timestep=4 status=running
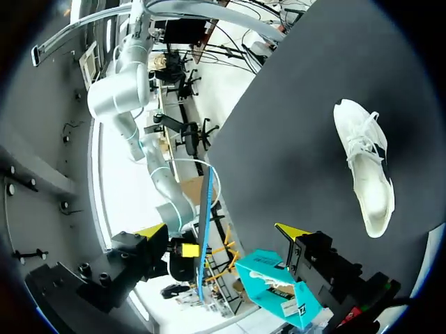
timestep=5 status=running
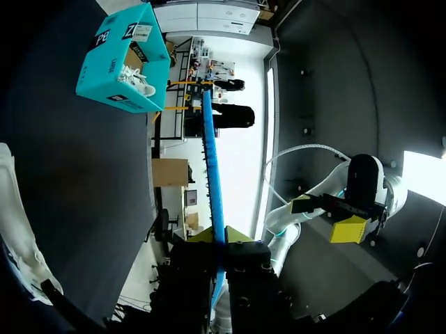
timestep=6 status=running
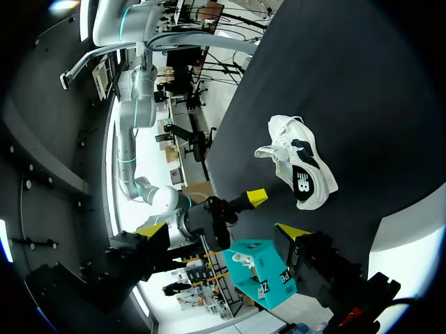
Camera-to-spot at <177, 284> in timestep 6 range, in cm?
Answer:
192.3 cm
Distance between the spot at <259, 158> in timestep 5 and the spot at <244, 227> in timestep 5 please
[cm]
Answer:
184.7 cm
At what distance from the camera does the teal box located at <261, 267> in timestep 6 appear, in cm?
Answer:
43.6 cm
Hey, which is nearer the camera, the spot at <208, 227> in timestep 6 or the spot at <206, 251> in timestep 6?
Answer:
The spot at <208, 227> in timestep 6
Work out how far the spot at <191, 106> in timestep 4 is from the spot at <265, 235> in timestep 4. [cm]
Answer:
355.8 cm
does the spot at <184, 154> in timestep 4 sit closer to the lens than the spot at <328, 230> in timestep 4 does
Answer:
No
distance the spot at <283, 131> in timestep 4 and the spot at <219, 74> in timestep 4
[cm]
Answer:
215.5 cm
